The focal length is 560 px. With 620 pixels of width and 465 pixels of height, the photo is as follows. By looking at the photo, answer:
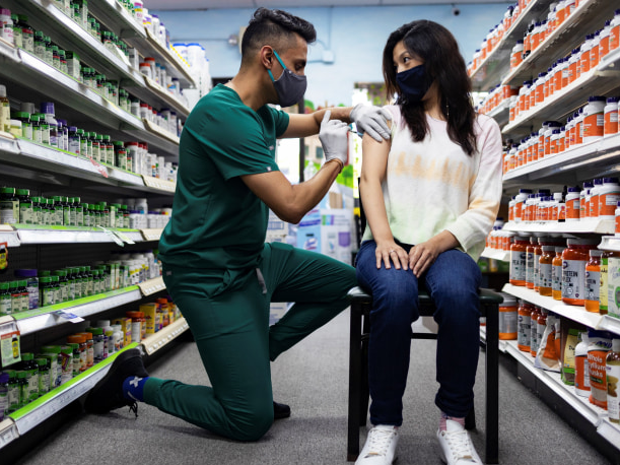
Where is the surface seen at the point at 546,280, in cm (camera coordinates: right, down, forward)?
(120, 24, 285)

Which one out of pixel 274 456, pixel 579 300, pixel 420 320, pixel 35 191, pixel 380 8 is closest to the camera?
pixel 274 456

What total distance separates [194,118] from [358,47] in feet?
20.2

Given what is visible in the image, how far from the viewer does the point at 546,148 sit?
2910 millimetres

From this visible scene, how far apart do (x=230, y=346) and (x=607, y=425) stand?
1.34 meters

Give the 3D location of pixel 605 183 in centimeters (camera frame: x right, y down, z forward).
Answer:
(117, -19, 221)

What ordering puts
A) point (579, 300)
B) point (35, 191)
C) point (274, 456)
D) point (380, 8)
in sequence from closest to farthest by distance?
1. point (274, 456)
2. point (579, 300)
3. point (35, 191)
4. point (380, 8)

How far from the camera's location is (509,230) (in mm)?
3344

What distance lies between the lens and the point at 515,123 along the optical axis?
3474 millimetres

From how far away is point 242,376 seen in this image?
2081mm

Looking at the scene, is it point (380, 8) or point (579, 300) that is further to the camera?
point (380, 8)

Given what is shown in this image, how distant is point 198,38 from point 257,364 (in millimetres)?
6790

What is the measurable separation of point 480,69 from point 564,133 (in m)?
2.16

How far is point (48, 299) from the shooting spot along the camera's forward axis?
93.4 inches

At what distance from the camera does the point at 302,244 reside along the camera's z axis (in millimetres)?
6955

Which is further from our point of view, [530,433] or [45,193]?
[45,193]

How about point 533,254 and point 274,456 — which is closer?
point 274,456

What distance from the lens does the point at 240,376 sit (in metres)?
2.08

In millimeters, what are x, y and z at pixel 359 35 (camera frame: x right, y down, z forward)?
(689, -2732, 7803)

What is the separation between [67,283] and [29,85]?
871mm

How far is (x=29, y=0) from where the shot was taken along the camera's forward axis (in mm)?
2225

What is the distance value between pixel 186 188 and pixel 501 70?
11.1 ft

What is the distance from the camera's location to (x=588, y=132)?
7.60 feet
